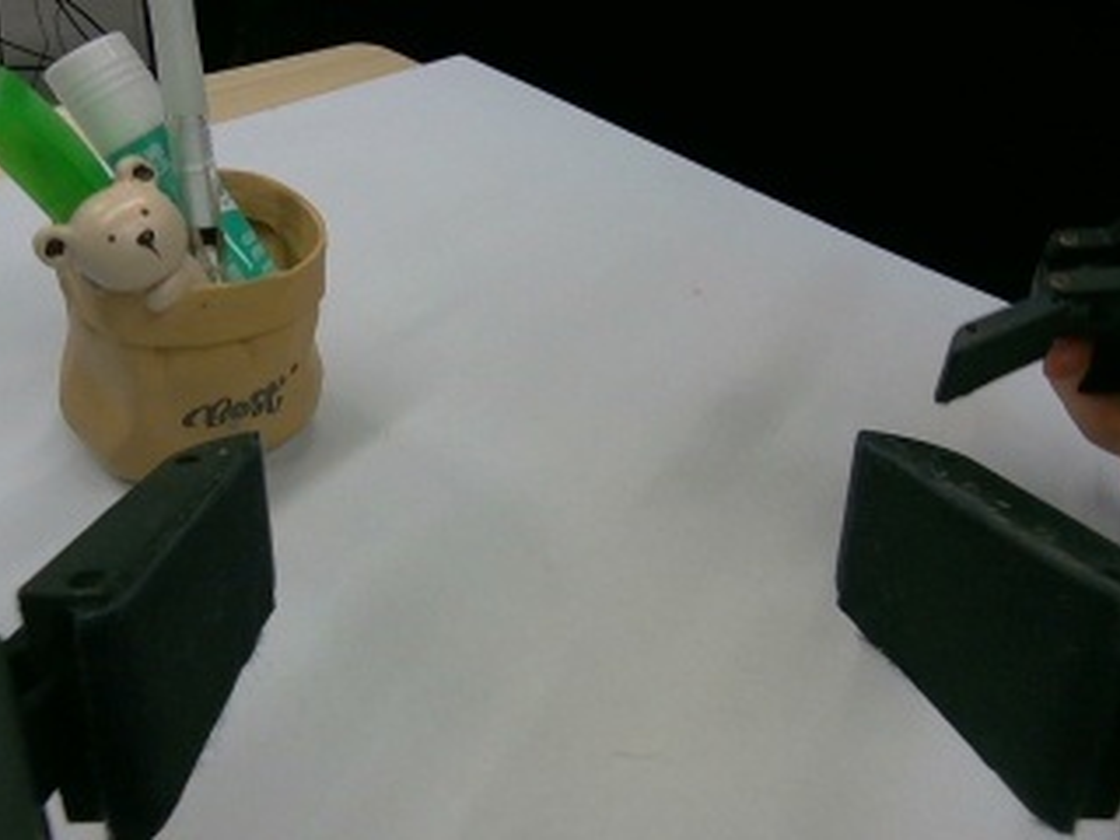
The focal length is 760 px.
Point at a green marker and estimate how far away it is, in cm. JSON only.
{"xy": [29, 141], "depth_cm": 18.7}
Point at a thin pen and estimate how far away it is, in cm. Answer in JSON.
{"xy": [180, 106], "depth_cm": 20.1}
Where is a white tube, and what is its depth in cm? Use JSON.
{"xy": [113, 89], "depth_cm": 20.9}
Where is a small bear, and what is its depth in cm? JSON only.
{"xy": [127, 239], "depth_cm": 18.3}
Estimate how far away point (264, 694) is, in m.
0.208
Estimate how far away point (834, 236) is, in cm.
50.1
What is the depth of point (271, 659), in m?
0.216
